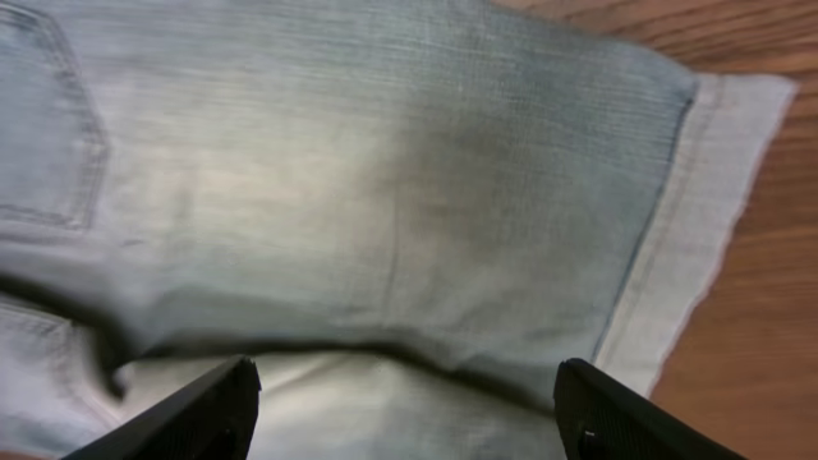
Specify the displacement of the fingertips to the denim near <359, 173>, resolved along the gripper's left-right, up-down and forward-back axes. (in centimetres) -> Left: 2.4 centimetres, up: 0.9 centimetres, forward: 13.2 centimetres.
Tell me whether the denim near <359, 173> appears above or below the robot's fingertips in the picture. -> Above.
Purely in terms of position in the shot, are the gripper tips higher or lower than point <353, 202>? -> Lower.
